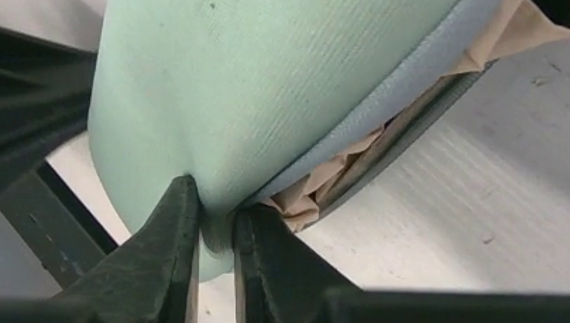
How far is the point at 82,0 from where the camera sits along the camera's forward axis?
0.255 metres

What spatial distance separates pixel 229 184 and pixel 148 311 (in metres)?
0.054

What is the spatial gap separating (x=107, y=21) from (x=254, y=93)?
0.195ft

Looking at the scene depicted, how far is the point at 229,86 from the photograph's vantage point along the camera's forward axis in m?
0.117

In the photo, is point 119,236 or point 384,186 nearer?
point 384,186

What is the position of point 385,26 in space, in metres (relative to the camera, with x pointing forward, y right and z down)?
(0.093, 0.015, -0.021)

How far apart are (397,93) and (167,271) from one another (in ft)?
0.150

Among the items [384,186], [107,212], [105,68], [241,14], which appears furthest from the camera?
[107,212]

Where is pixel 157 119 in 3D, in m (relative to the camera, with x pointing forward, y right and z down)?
(0.145, -0.031, -0.010)

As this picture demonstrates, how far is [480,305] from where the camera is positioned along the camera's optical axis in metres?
0.035

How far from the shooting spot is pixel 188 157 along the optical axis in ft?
0.447

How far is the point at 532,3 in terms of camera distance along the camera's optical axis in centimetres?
10.1

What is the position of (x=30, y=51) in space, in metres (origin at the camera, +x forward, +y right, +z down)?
(0.225, -0.098, -0.042)

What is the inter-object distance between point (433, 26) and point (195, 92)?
54mm

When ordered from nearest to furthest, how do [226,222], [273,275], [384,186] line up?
[273,275], [226,222], [384,186]

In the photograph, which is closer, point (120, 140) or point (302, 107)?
point (302, 107)

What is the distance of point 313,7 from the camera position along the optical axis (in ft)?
0.320

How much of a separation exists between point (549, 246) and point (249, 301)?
105 millimetres

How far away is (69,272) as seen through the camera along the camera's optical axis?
47.5 cm

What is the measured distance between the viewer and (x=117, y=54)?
151 millimetres

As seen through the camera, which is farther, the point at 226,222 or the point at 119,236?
the point at 119,236

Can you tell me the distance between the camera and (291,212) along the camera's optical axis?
133 mm
